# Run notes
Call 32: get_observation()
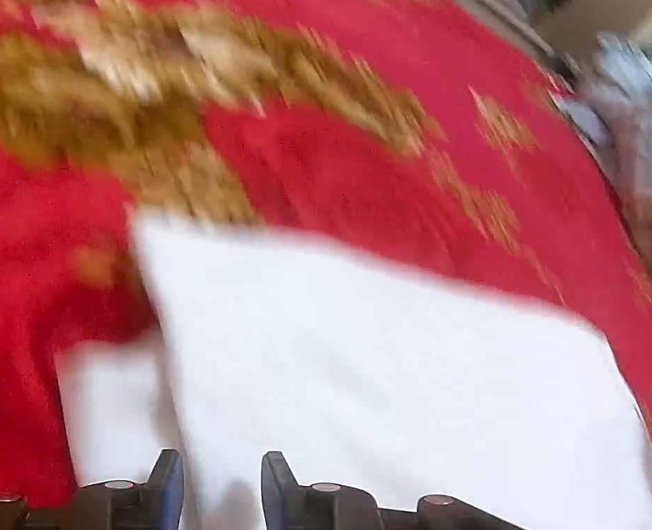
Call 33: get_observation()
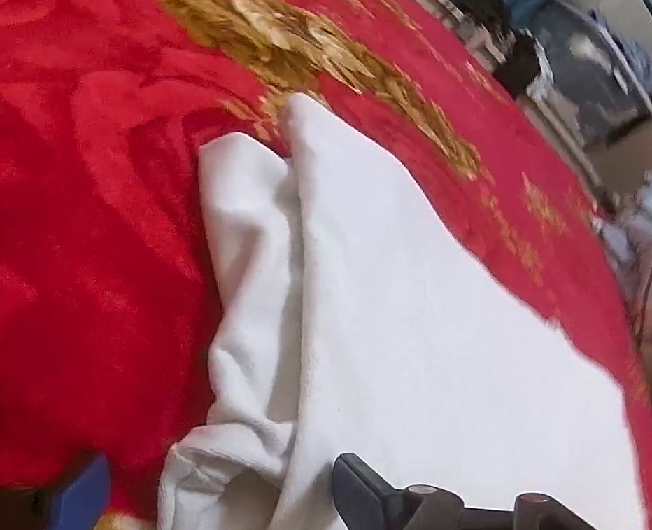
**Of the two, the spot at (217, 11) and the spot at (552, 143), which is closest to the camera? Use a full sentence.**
Between the spot at (552, 143) and the spot at (217, 11), the nearer to the camera turns out to be the spot at (217, 11).

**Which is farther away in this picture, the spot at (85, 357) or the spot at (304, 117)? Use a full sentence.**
Comparing the spot at (304, 117) and the spot at (85, 357), the more distant object is the spot at (304, 117).

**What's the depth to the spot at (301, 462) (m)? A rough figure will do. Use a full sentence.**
The estimated depth of the spot at (301, 462) from the camera is 0.15 metres.

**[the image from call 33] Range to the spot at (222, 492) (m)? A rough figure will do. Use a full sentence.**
The spot at (222, 492) sits 0.15 metres from the camera.

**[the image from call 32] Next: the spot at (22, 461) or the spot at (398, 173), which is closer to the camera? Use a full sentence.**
Of the spot at (398, 173) and the spot at (22, 461), the one nearer the lens is the spot at (22, 461).

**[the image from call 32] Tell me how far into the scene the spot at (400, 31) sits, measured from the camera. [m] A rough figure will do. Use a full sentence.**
The spot at (400, 31) is at a depth of 0.83 metres.

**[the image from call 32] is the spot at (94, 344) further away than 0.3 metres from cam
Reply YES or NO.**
NO

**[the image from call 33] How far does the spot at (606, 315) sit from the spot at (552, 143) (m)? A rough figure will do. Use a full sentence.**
The vector from the spot at (552, 143) to the spot at (606, 315) has a length of 1.47 metres.

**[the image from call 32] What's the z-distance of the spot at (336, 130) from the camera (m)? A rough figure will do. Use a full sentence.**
The z-distance from the camera to the spot at (336, 130) is 0.45 metres.

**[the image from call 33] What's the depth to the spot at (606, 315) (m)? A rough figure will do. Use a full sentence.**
Measured from the camera, the spot at (606, 315) is 0.92 metres away.

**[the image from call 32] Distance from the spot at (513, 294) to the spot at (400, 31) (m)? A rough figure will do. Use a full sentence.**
The distance of the spot at (400, 31) from the spot at (513, 294) is about 0.57 metres.

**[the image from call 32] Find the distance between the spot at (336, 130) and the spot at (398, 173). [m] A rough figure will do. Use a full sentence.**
The real-world distance between the spot at (336, 130) and the spot at (398, 173) is approximately 0.07 metres.

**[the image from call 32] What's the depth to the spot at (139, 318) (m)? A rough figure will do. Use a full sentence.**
The spot at (139, 318) is at a depth of 0.23 metres.

